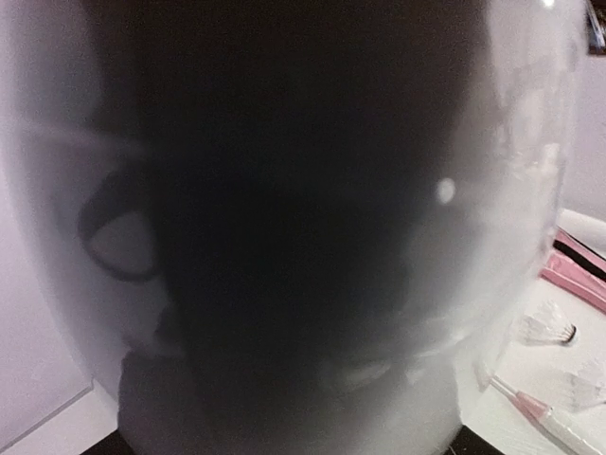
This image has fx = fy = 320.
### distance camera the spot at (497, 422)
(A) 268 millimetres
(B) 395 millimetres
(A)

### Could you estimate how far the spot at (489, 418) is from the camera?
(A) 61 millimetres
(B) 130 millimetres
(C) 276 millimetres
(C)

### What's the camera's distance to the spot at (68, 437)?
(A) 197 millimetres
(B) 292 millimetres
(B)

